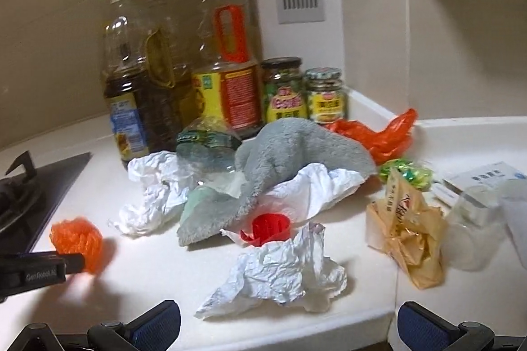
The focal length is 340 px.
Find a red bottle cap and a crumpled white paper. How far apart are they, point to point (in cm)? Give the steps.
Red bottle cap: pixel (269, 229), depth ~ 29.6 cm
Crumpled white paper: pixel (285, 272), depth ~ 20.9 cm
Gap in the image plane ~ 2.8 cm
Depth gap = 29.6 - 20.9 = 8.7 cm
Total distance = sqrt(gap in the image plane**2 + depth gap**2) = sqrt(2.8**2 + 8.7**2) = 9.1 cm
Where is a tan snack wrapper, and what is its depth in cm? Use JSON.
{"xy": [413, 236], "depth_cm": 24.2}
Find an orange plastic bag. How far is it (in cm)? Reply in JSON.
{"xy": [384, 133], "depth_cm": 37.3}
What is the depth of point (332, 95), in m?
0.507
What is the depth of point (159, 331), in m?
0.105
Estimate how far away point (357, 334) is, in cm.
23.5
